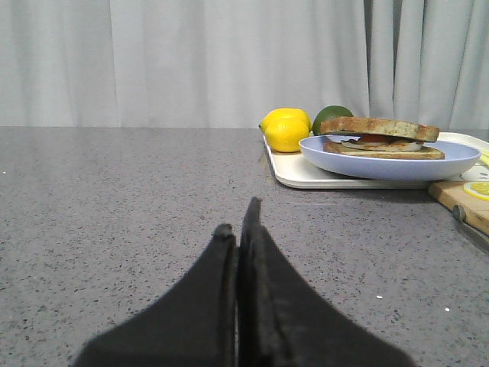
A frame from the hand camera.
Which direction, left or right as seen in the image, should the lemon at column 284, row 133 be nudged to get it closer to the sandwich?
Right

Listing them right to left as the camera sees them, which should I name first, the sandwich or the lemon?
The sandwich

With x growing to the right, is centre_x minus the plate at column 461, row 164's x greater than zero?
No

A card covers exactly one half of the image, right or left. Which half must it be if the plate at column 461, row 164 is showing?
Left

